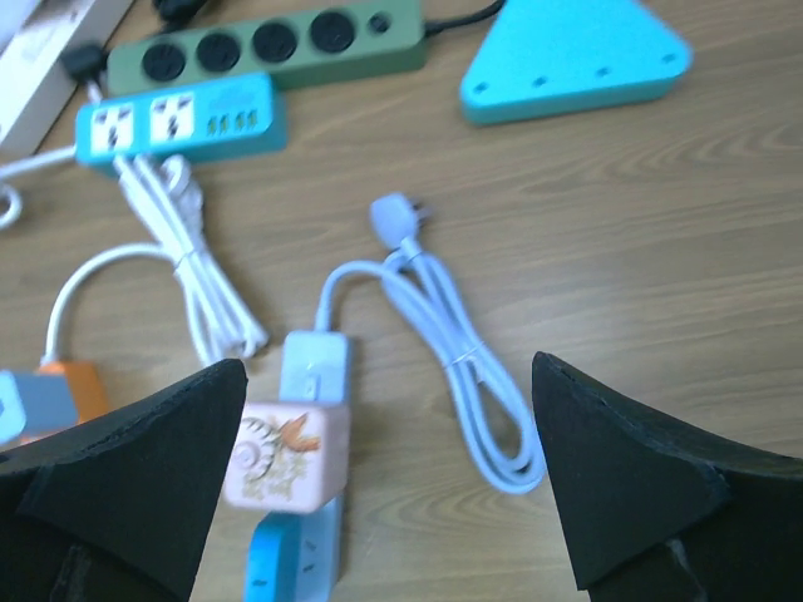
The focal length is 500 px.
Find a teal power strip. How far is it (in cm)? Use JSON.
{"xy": [230, 118], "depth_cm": 36.1}
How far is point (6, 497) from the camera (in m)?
0.062
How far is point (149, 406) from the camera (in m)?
0.105
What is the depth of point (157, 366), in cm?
37.2
